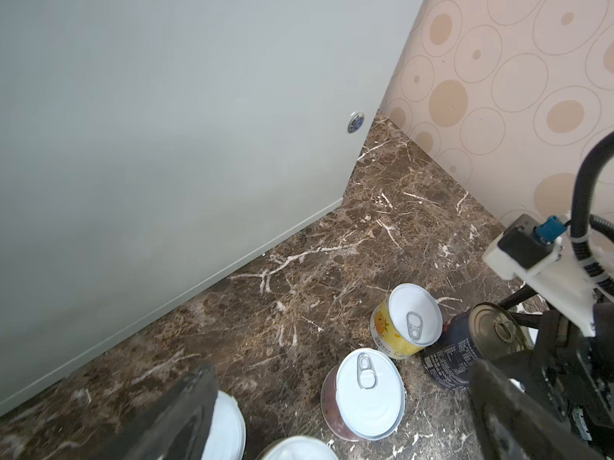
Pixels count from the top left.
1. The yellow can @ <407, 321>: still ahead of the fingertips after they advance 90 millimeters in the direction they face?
Yes
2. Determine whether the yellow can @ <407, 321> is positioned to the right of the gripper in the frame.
Yes
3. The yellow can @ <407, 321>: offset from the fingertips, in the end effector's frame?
83 millimeters to the right, 150 millimeters down, 174 millimeters forward
